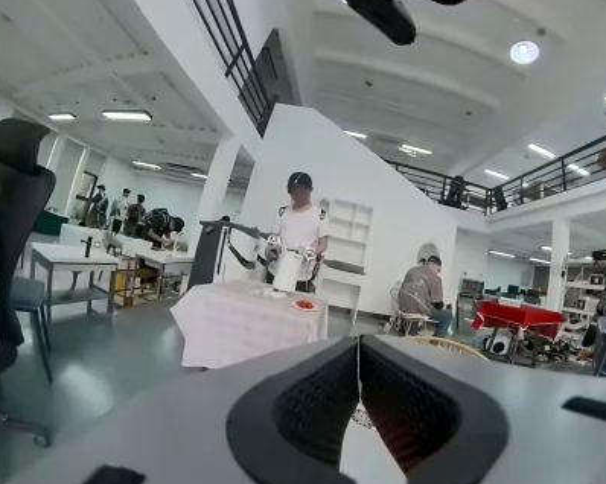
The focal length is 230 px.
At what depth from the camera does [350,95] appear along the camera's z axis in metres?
5.483

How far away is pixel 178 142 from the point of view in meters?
4.387

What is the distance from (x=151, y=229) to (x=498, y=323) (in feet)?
15.696

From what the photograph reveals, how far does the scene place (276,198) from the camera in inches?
146.98

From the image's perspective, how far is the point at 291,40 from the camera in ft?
12.040

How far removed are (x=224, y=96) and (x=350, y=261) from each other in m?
2.853

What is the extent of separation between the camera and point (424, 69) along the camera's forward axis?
3.982 metres

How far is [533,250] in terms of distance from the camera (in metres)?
4.726

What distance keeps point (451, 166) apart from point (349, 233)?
573.3 centimetres

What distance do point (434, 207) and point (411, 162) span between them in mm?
4548

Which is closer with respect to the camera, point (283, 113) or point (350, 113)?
point (283, 113)

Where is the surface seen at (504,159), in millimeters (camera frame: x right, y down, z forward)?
(6115, -2612, 5066)

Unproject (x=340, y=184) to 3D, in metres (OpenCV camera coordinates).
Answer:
(0.590, -0.940, 3.646)

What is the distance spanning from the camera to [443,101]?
4.540 metres

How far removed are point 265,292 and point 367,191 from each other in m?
2.906

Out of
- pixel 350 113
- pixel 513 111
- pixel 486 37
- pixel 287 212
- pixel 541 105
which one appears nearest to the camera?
pixel 287 212

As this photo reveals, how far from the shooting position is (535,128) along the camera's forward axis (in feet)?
12.150

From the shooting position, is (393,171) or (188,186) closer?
(393,171)

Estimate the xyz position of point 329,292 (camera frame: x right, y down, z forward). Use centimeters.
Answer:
(38.8, 78.0, 344.4)

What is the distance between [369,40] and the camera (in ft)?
12.422

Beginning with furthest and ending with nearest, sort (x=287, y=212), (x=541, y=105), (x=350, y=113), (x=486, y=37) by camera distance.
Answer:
(x=350, y=113)
(x=541, y=105)
(x=486, y=37)
(x=287, y=212)

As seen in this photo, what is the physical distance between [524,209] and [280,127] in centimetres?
515.2

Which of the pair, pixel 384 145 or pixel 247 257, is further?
pixel 384 145
